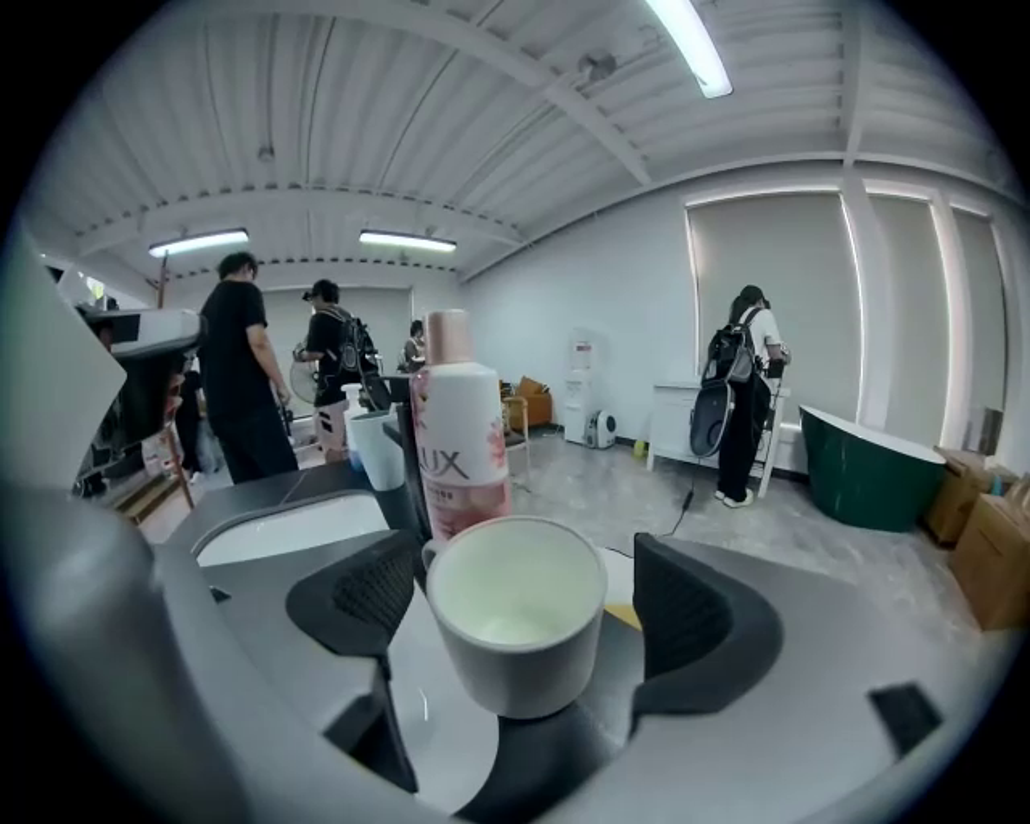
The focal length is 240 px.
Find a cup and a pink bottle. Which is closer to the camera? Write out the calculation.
Cup: pixel (380, 456), depth: about 36.1 cm
Pink bottle: pixel (456, 396), depth: about 14.2 cm
Compare the depths: 14.2 < 36.1
Answer: pink bottle
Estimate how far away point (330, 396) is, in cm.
150.2
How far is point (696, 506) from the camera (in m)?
1.504
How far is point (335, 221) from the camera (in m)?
2.246
